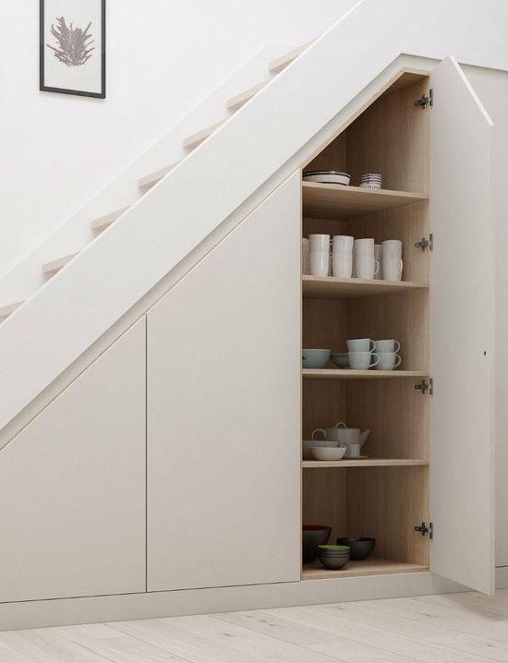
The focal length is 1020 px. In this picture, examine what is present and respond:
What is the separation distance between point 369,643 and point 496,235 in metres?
1.58

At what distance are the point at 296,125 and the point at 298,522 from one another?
1305mm

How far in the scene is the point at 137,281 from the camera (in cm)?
310

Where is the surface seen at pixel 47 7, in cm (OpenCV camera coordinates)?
(-80, -125, 393)

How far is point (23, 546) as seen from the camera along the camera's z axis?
115 inches

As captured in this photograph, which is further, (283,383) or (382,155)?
(382,155)

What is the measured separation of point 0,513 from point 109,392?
1.54 ft

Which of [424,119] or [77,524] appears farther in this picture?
[424,119]

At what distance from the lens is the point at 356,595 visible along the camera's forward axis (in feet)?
11.2

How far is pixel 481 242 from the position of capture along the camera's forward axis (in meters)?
3.31

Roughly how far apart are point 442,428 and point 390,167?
40.5 inches

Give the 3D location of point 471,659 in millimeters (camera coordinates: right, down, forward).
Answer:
(557, 841, 2613)

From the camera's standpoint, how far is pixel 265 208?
3320 millimetres

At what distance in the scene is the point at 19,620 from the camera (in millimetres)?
2897

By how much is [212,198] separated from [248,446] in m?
0.80

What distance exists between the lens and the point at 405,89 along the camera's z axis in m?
3.78

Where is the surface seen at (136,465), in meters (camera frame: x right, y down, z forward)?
(-0.36, 0.41, 3.08)

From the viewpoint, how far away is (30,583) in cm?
292

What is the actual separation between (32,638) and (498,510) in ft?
5.60

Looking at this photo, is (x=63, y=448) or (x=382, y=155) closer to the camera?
(x=63, y=448)

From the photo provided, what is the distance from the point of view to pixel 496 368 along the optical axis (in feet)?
12.0
